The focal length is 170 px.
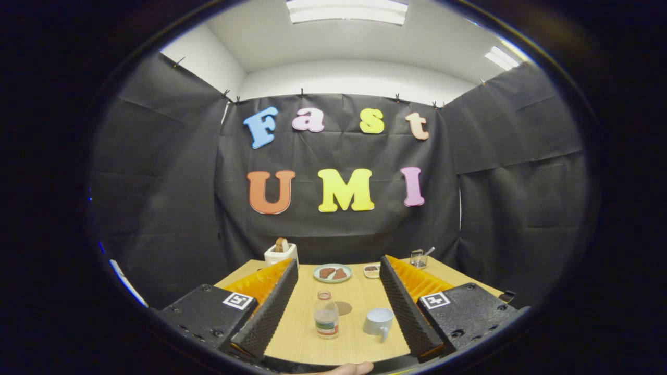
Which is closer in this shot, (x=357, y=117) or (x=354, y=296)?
(x=354, y=296)

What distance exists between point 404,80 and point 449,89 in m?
0.640

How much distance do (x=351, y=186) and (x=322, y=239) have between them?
41.7 cm

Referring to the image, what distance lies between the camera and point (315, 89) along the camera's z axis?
1181 mm

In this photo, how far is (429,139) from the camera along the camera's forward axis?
109.5 centimetres

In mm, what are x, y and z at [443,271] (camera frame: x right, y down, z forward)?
(559, 494, 653)

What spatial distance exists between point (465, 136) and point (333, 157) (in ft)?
3.387

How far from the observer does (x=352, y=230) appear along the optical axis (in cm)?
100.0

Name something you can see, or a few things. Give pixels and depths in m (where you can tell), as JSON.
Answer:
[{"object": "matching square white tag", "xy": [435, 300], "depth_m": 0.058}, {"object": "light label band", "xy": [326, 328]}]

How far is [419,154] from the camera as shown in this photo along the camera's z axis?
107.5cm

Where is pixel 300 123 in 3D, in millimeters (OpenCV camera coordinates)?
(-269, -543, 1082)

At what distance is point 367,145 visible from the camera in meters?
1.093

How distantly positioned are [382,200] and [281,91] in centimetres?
133.4

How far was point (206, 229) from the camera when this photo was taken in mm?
796

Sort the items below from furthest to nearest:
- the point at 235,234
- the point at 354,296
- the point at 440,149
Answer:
the point at 440,149 → the point at 235,234 → the point at 354,296

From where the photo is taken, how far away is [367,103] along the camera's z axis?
1142 mm

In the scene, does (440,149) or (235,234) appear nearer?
(235,234)

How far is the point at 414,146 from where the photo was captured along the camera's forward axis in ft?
3.576
